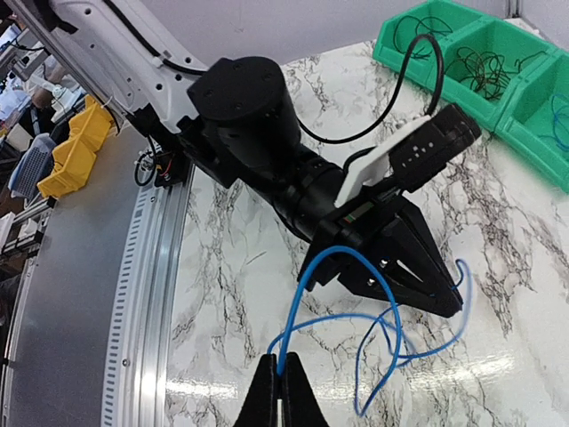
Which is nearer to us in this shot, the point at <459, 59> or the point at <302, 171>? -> the point at <302, 171>
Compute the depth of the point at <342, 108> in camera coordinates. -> around 44.7 cm
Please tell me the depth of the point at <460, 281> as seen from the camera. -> around 26.5 cm
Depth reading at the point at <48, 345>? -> around 43.9 cm
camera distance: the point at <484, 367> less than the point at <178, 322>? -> yes
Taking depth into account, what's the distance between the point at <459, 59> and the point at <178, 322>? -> around 52.5 cm
